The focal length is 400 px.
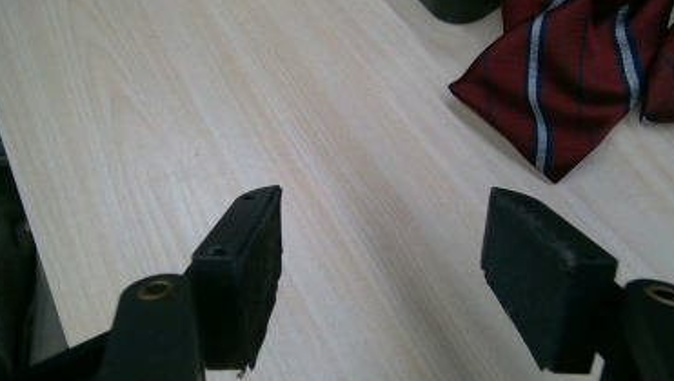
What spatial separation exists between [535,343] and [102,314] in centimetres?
18.4

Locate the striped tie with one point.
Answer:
[587,53]

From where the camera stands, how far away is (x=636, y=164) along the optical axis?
0.513 ft

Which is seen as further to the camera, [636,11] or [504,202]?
[636,11]

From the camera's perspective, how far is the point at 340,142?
0.183 meters

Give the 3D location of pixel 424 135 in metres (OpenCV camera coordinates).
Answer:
(0.039, -0.025, 0.176)

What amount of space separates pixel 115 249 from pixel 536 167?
0.196 meters

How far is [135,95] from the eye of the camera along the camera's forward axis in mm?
213

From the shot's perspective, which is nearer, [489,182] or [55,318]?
[489,182]

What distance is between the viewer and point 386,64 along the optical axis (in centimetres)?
18.9

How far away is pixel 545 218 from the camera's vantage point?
83 mm

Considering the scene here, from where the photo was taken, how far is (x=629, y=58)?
0.152 meters

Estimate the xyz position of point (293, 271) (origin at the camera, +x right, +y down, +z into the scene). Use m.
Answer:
(-0.019, 0.035, 0.172)

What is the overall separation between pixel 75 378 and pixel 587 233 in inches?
6.61

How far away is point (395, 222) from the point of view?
0.169 metres

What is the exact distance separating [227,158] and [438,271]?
0.111 metres

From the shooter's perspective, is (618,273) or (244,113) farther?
(244,113)

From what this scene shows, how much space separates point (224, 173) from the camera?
0.191 metres
